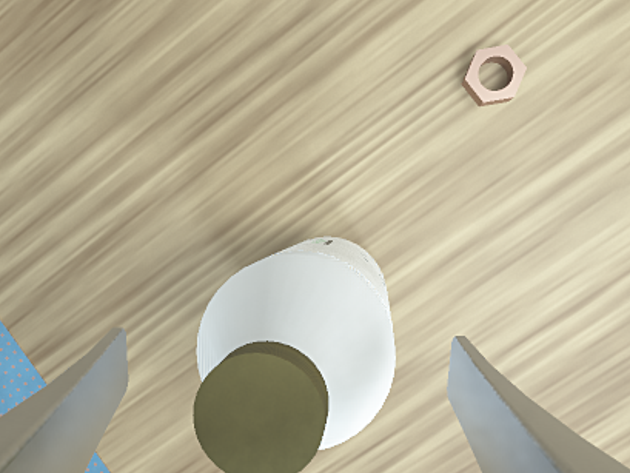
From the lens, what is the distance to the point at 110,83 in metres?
0.348

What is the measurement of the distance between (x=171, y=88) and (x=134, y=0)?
5.2 cm

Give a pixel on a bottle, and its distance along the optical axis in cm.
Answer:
(274,382), 13.5 cm

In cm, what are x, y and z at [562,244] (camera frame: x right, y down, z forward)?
(12.8, 0.4, 32.8)

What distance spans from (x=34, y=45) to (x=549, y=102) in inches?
11.11

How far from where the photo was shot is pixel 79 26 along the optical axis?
1.142 feet

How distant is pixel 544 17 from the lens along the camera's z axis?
325mm

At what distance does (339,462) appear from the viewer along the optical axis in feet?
1.128

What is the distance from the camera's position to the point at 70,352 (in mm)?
357

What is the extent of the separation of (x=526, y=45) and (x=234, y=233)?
18.0 centimetres

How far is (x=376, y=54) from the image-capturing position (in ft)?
1.094

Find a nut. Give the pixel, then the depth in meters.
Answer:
(498, 57), 0.317 meters

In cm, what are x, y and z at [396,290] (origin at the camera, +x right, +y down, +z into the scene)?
(4.4, 3.0, 33.7)

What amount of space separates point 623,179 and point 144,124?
255mm

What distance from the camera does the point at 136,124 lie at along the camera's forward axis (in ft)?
1.139

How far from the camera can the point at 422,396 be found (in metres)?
0.338
